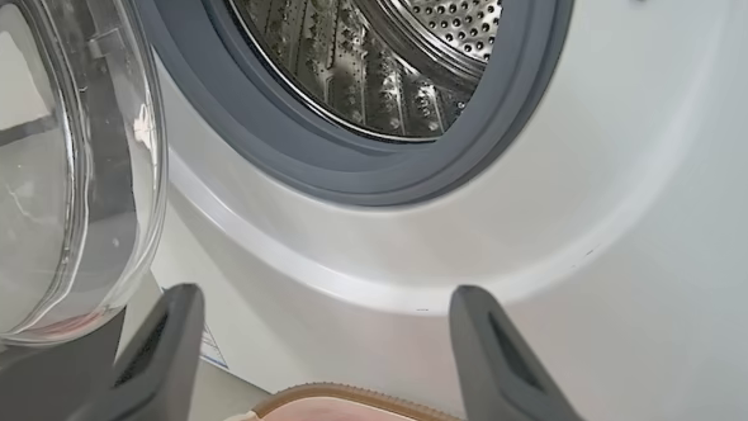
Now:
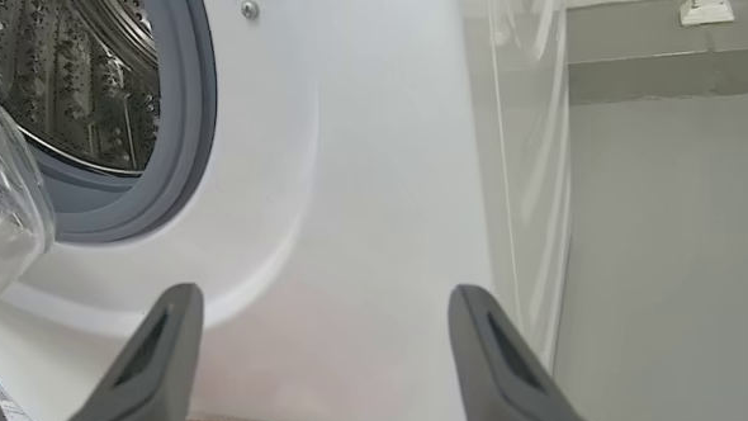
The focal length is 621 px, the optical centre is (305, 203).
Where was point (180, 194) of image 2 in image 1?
[470, 170]
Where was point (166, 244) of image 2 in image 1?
[431, 217]
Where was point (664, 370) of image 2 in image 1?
out of view
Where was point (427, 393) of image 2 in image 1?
out of view
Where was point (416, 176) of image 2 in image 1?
out of view
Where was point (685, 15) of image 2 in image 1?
out of view
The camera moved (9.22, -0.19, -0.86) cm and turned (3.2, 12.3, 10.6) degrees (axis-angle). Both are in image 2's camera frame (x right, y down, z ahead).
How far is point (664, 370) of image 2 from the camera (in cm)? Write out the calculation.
In image 1: out of view, so can't triangulate
Depth ≈ 59.8 cm
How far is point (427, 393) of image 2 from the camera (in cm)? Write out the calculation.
In image 1: out of view, so can't triangulate
Depth ≈ 39.8 cm
